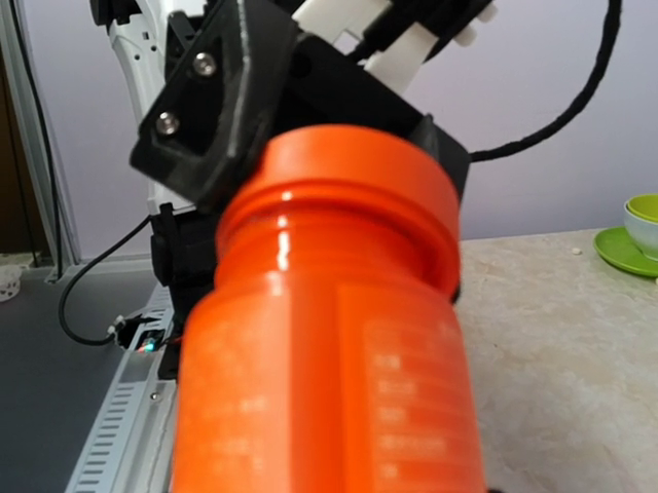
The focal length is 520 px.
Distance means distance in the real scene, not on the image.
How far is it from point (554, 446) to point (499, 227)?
18.39 inches

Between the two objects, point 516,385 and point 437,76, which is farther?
point 437,76

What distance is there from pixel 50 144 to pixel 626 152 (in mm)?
872

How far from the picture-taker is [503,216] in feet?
2.599

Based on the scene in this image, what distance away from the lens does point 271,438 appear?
6.3 centimetres

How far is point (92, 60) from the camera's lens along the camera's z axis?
65.0cm

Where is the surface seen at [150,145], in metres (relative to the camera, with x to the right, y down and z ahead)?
(-0.050, -0.029, 0.146)

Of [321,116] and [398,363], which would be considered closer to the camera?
[398,363]

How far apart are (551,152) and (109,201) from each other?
665 mm

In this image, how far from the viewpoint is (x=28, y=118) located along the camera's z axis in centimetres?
65.6

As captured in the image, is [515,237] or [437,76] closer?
[437,76]

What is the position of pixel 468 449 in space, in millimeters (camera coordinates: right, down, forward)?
(21, 29, 70)

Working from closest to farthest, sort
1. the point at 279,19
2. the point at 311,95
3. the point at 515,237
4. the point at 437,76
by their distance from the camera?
the point at 279,19 → the point at 311,95 → the point at 437,76 → the point at 515,237

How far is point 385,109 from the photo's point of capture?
16.7 centimetres

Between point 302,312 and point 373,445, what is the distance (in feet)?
0.066

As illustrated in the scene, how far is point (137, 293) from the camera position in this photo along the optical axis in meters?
0.667

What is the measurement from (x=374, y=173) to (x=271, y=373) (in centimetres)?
4.0

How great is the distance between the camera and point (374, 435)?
0.206ft

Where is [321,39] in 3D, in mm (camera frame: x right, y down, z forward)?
(-1, -64, 155)

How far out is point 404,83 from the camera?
18.4cm

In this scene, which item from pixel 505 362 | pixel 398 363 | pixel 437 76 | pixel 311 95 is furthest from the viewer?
pixel 437 76

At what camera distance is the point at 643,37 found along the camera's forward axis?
68.7 cm

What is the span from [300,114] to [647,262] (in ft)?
2.091
